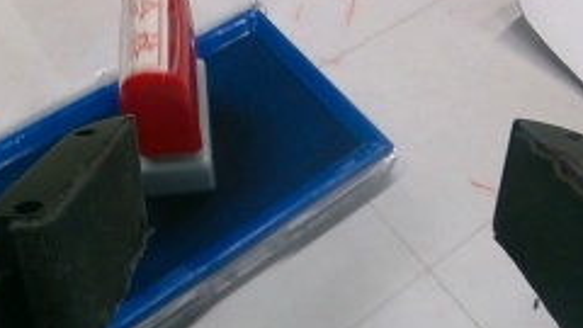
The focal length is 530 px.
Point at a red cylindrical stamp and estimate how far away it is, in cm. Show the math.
Position in the image: (159, 57)
Edge pixels: (122, 67), (194, 61)
Size in the image = √((194 - 122)² + (67 - 61)²) = 72 px
Real size ≈ 2.0 cm
Depth = focal length · real size / size in the image = 530 · 2.0 / 72 = 14.7 cm
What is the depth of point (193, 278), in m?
0.163
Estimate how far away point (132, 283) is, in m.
0.163
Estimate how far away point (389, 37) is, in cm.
23.2
